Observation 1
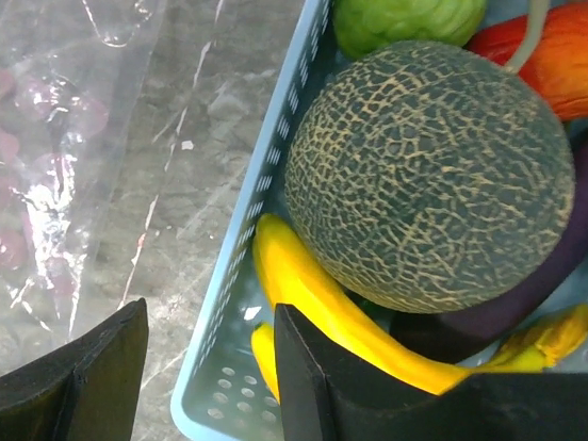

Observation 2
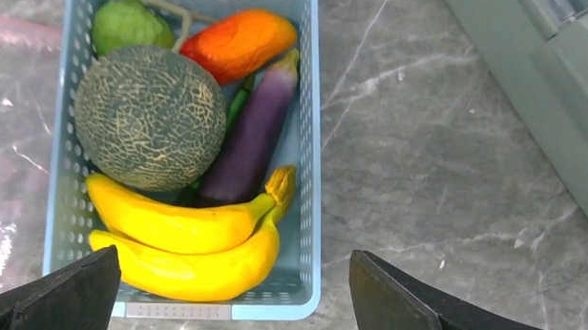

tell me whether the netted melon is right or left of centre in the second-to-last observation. right
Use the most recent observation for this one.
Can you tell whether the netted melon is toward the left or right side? left
